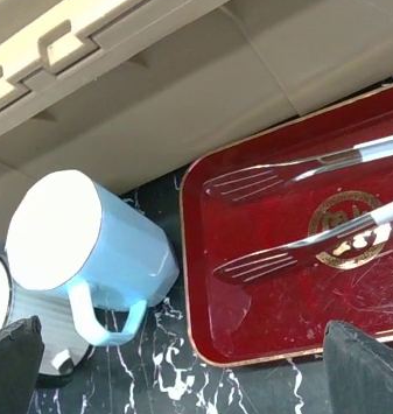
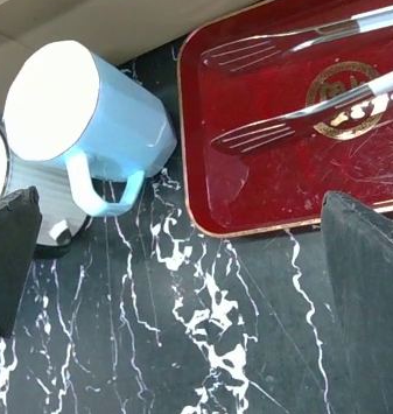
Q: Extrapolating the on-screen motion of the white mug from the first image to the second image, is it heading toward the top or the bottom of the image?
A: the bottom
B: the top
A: B
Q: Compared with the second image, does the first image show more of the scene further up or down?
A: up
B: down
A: A
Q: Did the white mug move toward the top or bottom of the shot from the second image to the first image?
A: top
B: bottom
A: B
